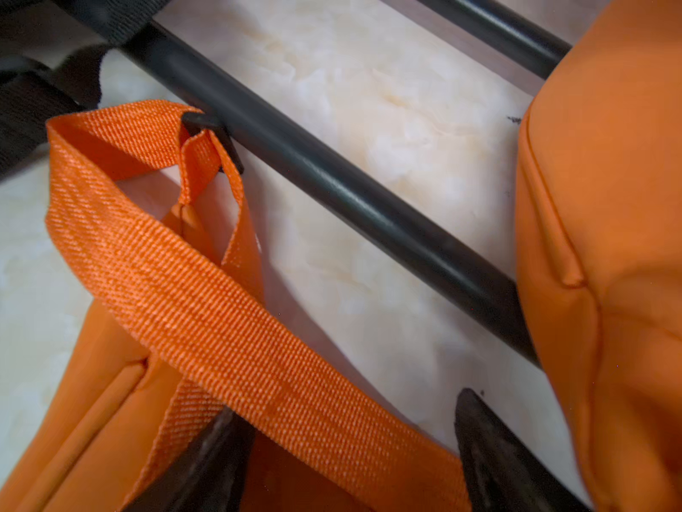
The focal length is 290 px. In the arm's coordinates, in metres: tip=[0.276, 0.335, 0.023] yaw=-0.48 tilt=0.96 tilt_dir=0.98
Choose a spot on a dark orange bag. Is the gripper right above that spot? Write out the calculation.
Dark orange bag: pixel (646, 157)
Where the gripper would land: (355, 409)
Error right in the picture ≈ 0.080 m
Error up in the picture ≈ 0.064 m
Picture right, in the arm's axes = (cos(yaw), sin(yaw)) = (cos(-0.48), sin(-0.48)) = (0.887, -0.462)
Picture up, in the arm's axes = (-sin(yaw), cos(yaw)) = (0.462, 0.887)
Move = error right × picture right + error up × picture up = 0.080 × (0.887, -0.462) + 0.064 × (0.462, 0.887) = (0.101, 0.020) m
New position = tip + move = (0.276, 0.335) + (0.101, 0.020) = (0.377, 0.355) m
Distance to move = √(0.101² + 0.020²) = 0.103 m
Lined up (within 0.02 m)? 0.103 ≥ 0.02, so no
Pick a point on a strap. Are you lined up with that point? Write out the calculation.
Strap: pixel (172, 297)
Where the gripper would land: (355, 409)
Error right in the picture ≈ -0.053 m
Error up in the picture ≈ 0.024 m
Picture right, in the arm's axes = (cos(yaw), sin(yaw)) = (cos(-0.48), sin(-0.48)) = (0.887, -0.462)
Picture up, in the arm's axes = (-sin(yaw), cos(yaw)) = (0.462, 0.887)
Move = error right × picture right + error up × picture up = -0.053 × (0.887, -0.462) + 0.024 × (0.462, 0.887) = (-0.036, 0.046) m
New position = tip + move = (0.276, 0.335) + (-0.036, 0.046) = (0.240, 0.381) m
Distance to move = √((-0.036)² + 0.046²) = 0.058 m
Lined up (within 0.02 m)? 0.058 ≥ 0.02, so no
